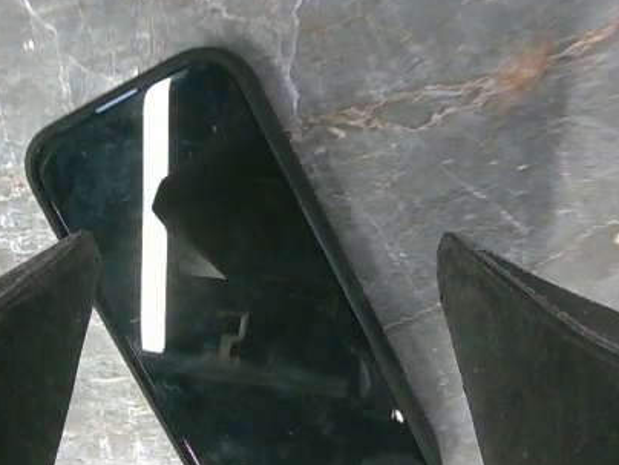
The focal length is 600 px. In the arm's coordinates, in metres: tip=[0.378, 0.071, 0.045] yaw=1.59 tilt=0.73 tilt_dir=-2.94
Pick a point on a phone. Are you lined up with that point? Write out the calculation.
Phone: at (235, 309)
Spot straight below the gripper: (281, 225)
Offset right in the picture ≈ -0.015 m
Offset up in the picture ≈ -0.027 m
Picture right, in the arm's axes = (cos(yaw), sin(yaw)) = (cos(1.59), sin(1.59)) = (-0.019, 1.000)
Picture up, in the arm's axes = (-sin(yaw), cos(yaw)) = (-1.000, -0.019)
Move = offset right × picture right + offset up × picture up = -0.015 × (-0.019, 1.000) + (-0.027) × (-1.000, -0.019) = (0.027, -0.014) m
New position = tip + move = (0.378, 0.071) + (0.027, -0.014) = (0.405, 0.057) m
Length of the move = √(0.027² + (-0.014)²) = 0.030 m
Lined up (within 0.02 m)? 0.030 ≥ 0.02, so no
